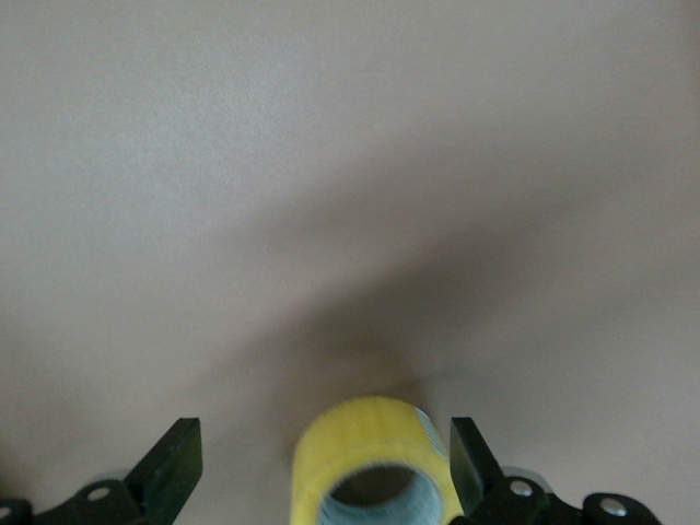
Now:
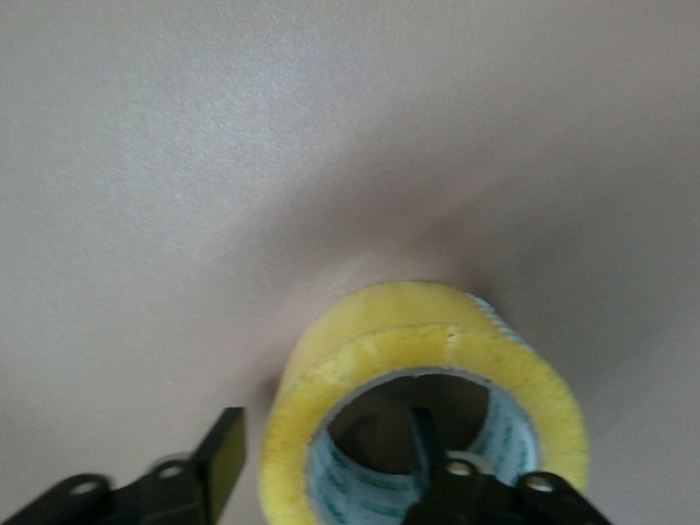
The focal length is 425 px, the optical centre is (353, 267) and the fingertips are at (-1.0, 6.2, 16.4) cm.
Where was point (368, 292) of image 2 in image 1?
[359, 405]
